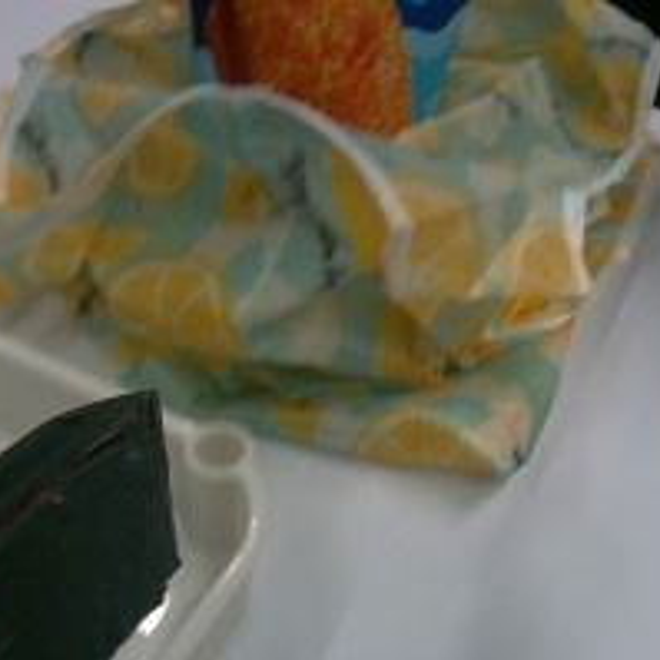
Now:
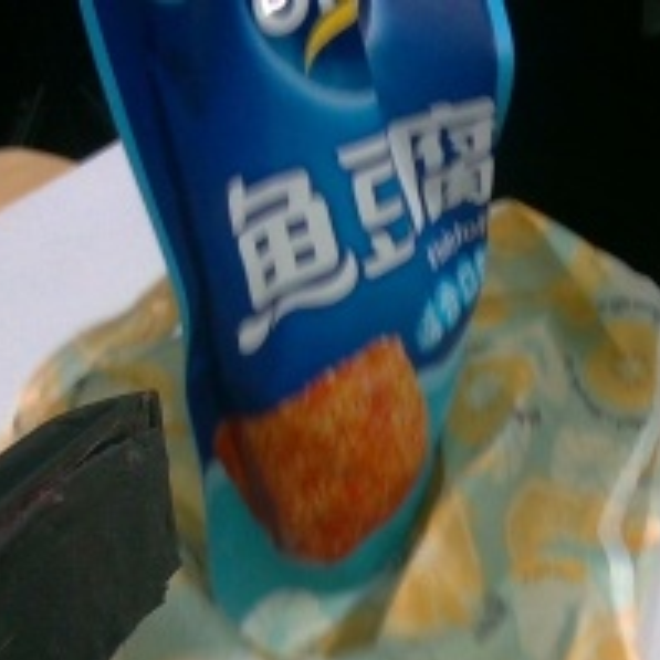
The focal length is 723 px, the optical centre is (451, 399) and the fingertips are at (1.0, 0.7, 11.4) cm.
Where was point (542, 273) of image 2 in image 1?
[539, 21]
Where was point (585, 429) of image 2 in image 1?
[563, 153]
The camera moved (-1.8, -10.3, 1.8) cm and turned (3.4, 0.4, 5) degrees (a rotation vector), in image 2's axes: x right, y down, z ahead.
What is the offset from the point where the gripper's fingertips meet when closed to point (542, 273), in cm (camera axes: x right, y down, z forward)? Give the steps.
In image 1: (539, 21)
Lens distortion: small
Corrected for the turn = (539, 21) rotated by (-3.4, -0.4, -5) degrees = (501, 68)
Disparity in y = 68 − 273 = -205 px
Pixels from centre = 68 − 399 = -331 px
Depth = (focal length × move down − pixels from centre × move ahead) / disparity = (723 × (-10.3) − (-331) × 1.8) / (-205) = (-7446.9 − (-595.8)) / (-205) = -6851.1 / (-205) = 33.4 cm
Right of the camera = (x − centre x) × depth / focal length = (542 − 451) × 33.4 / 723 = 4.2 cm
Down from the camera = (y − centre y) × depth / focal length = (273 − 399) × 33.4 / 723 = -5.8 cm
From the fingertips = (right, down, depth) − fingertips = (4.2, -5.8, 33.4) − (1.0, 0.7, 11.4) = (3.2, -6.5, 22.0) cm
Between the fingers? no
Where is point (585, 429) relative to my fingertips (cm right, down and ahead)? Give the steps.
In image 1: (563, 153)
Lens distortion: small
Corrected for the turn = (563, 153) rotated by (-3.4, -0.4, -5) degrees = (536, 192)
Disparity in y = 192 − 429 = -237 px
Pixels from centre = 192 − 399 = -207 px
Depth = (focal length × move down − pixels from centre × move ahead) / disparity = (723 × (-10.3) − (-207) × 1.8) / (-237) = (-7446.9 − (-372.6)) / (-237) = -7074.3 / (-237) = 29.8 cm
Right of the camera = (x − centre x) × depth / focal length = (585 − 451) × 29.8 / 723 = 5.5 cm
Down from the camera = (y − centre y) × depth / focal length = (429 − 399) × 29.8 / 723 = 1.2 cm
From the fingertips = (right, down, depth) − fingertips = (5.5, 1.2, 29.8) − (1.0, 0.7, 11.4) = (4.5, 0.5, 18.4) cm
Between the fingers? no
